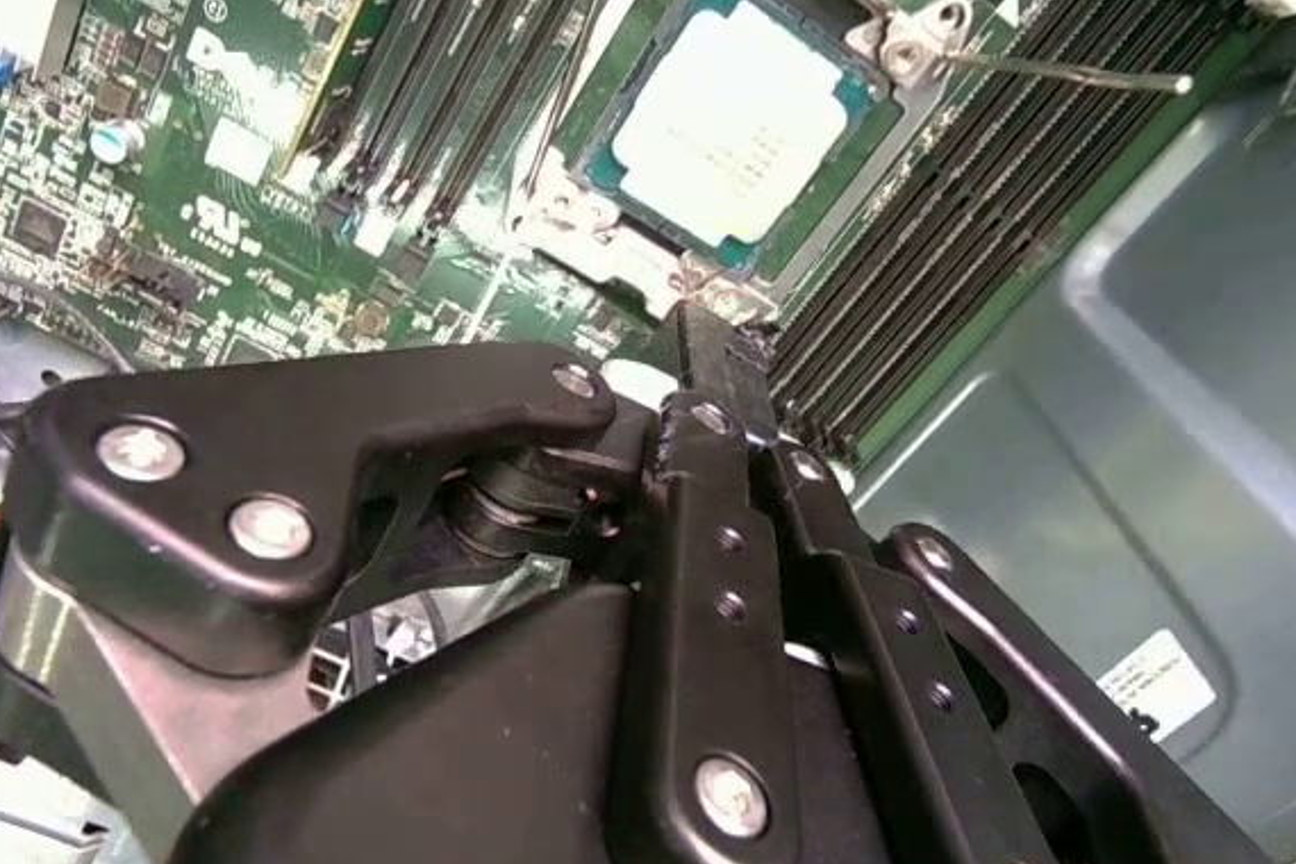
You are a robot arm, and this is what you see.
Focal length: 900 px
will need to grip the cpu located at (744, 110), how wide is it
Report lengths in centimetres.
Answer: Roughly 4 cm
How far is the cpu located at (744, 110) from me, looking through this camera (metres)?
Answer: Roughly 0.20 m
